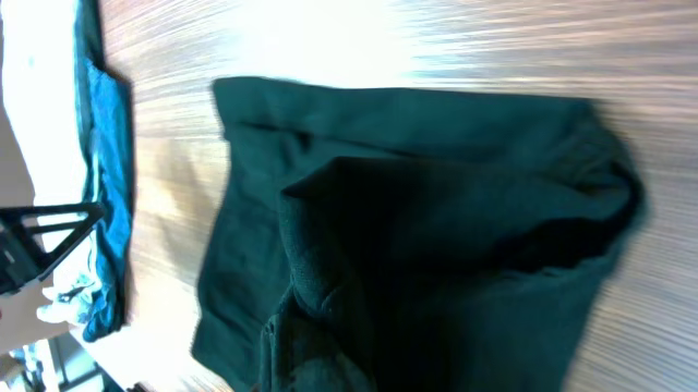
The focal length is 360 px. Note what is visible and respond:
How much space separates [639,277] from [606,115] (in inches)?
3.08

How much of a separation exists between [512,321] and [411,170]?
0.103 m

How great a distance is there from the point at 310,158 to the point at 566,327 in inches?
7.78

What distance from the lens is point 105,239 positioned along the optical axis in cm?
52.5

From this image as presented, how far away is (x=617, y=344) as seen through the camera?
177 millimetres

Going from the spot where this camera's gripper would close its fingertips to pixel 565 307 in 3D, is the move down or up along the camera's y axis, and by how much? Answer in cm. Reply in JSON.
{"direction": "down", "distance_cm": 2.4}

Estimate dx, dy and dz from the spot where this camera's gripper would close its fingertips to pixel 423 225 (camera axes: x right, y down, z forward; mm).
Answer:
(49, -16, 125)

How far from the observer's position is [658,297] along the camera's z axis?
164 mm

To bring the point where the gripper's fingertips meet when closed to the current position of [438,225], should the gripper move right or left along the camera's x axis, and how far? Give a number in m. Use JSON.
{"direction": "right", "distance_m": 0.057}

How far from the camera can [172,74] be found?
1.230 ft

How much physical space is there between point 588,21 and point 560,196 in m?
0.082

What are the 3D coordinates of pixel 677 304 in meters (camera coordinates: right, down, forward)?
(0.152, 0.050, 0.160)

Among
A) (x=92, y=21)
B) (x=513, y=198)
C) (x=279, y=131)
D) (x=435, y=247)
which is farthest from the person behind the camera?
(x=92, y=21)

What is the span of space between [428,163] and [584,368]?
13.9 cm

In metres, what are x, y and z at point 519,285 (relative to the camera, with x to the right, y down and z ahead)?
(0.094, 0.049, 0.191)

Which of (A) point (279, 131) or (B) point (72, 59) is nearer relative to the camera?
(A) point (279, 131)

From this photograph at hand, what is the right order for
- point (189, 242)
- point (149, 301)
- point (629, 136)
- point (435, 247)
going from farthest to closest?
1. point (149, 301)
2. point (189, 242)
3. point (435, 247)
4. point (629, 136)

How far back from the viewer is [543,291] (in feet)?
0.610

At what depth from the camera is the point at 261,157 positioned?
30.5cm

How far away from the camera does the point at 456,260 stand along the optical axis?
21.4 centimetres

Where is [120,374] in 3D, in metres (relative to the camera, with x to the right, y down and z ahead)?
(-0.441, 0.352, 0.687)

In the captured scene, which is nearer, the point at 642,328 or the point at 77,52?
the point at 642,328

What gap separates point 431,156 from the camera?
21.7 cm

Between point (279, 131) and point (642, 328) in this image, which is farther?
point (279, 131)

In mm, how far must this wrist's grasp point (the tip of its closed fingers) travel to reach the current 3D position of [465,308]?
136

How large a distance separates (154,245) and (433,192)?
419 millimetres

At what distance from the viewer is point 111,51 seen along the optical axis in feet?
1.476
